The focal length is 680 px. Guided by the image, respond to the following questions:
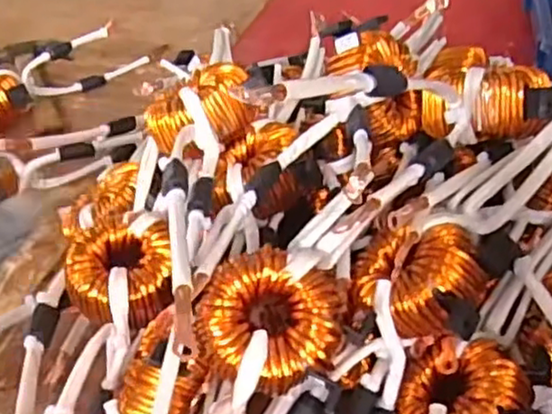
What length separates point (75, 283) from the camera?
45.0cm

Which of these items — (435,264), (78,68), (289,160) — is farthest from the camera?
(78,68)

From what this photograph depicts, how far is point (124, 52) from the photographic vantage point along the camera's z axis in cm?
87.4

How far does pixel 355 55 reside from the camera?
0.489m

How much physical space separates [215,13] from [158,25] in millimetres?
80

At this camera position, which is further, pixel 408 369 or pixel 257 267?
pixel 408 369

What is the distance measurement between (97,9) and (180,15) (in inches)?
5.12

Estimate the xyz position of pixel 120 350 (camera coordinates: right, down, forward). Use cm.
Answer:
(-9.9, 9.1, 43.3)

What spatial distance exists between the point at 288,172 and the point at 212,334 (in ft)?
0.486

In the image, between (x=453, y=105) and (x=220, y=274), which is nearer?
(x=220, y=274)

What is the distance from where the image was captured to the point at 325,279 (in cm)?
38.4

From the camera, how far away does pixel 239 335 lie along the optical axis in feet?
1.202

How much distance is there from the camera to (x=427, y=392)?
419 mm

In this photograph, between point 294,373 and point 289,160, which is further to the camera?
point 289,160

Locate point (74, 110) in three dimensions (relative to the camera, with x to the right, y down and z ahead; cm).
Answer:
(-22.5, -10.8, 77.5)

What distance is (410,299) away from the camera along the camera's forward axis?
39.7cm

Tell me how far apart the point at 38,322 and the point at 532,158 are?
1.112 feet

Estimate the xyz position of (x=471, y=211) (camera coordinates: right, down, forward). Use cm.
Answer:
(12.4, 0.3, 42.3)

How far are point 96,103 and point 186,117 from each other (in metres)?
0.337

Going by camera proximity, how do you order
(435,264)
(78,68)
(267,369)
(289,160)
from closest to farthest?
(267,369) → (435,264) → (289,160) → (78,68)

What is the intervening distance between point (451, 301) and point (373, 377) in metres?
0.070

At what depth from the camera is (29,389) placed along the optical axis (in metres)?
0.413

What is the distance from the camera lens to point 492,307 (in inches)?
17.48
